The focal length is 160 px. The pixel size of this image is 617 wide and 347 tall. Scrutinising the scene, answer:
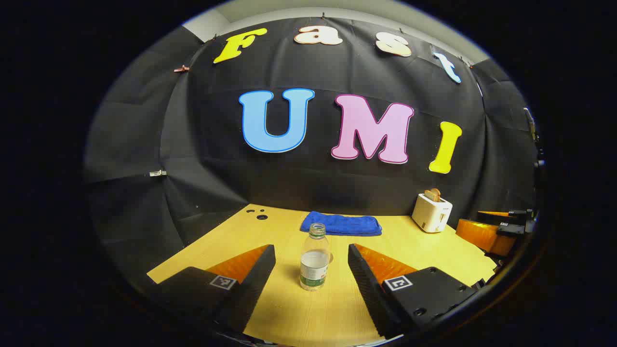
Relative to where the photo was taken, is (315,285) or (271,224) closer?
(315,285)

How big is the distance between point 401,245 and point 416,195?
33.0cm

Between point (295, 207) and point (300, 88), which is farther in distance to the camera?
point (295, 207)

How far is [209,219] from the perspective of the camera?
670mm

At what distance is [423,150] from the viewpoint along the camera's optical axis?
0.556 meters

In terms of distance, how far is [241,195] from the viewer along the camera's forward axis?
0.715 m

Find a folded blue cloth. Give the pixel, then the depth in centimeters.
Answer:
(341,224), 58.4 centimeters

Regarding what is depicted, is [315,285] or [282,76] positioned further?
[282,76]

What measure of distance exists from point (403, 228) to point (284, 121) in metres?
0.724

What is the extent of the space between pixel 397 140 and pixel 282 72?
58.9cm

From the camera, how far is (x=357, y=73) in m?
0.481

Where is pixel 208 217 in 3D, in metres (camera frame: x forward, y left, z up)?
(0.680, 0.539, -0.251)

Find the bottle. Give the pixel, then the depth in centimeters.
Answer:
(315, 258), 24.7 centimeters

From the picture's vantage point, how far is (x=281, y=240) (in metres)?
0.493

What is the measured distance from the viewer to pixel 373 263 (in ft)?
0.332

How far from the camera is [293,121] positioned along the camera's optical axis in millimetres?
571

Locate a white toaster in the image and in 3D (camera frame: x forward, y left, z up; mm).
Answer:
(432, 212), at (488, -527, -176)

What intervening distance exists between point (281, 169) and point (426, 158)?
0.672 meters

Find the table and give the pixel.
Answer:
(434, 250)

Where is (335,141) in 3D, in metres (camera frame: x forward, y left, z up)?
(0.592, -0.104, 0.156)

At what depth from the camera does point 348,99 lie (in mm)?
525
